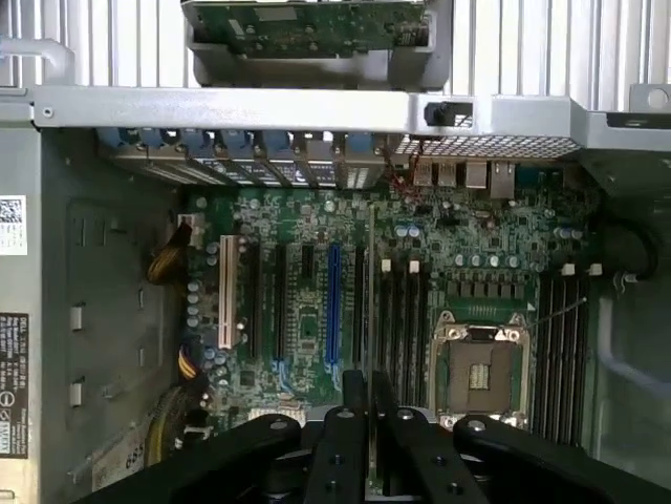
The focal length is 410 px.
Compared with the spot at pixel (74,287), is the spot at pixel (212,93) farther from the camera?
A: Yes
B: No
B: No
Compared with the spot at pixel (271,80), is the spot at pixel (515,435) farther from the camera?
A: Yes
B: No
B: No
Compared with the spot at pixel (437,106), is the spot at pixel (297,342) farther from the camera?
A: No
B: Yes
B: Yes
Need depth of the spot at pixel (317,179) from the camera.
A: 0.558 m
B: 0.280 m
B: 0.280 m
Taking depth into account, what's the distance between the spot at pixel (271,80) and the spot at pixel (212,93)?
A: 0.105 m
B: 0.185 m
C: 0.060 m
D: 0.325 m
B: 0.185 m
